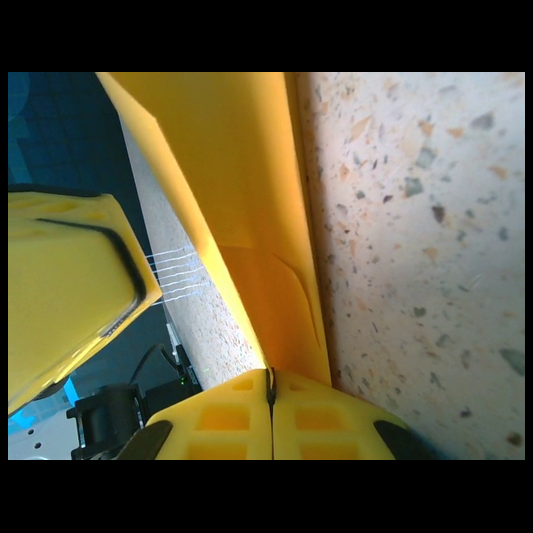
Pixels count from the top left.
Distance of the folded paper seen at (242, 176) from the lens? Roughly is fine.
7 cm

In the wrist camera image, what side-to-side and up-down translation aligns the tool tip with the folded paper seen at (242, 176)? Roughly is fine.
1 cm to the left / 6 cm up

